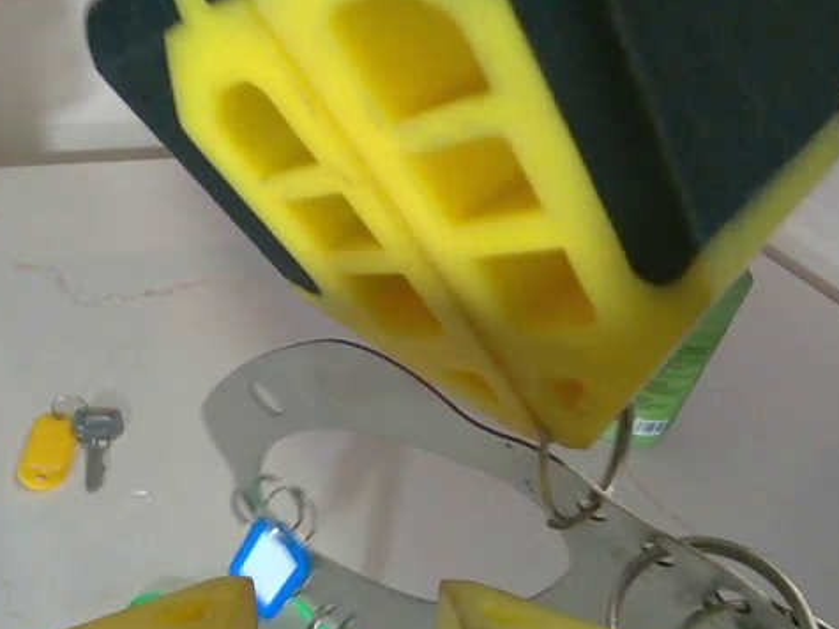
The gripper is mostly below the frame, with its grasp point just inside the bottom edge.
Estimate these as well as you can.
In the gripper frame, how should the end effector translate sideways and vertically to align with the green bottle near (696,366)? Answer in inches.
6.9in to the right, 3.3in down

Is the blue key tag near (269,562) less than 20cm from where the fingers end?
yes

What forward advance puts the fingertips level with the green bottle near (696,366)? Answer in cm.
24.1cm

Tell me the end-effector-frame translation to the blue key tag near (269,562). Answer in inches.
0.9in to the left, 2.8in down, 3.4in forward

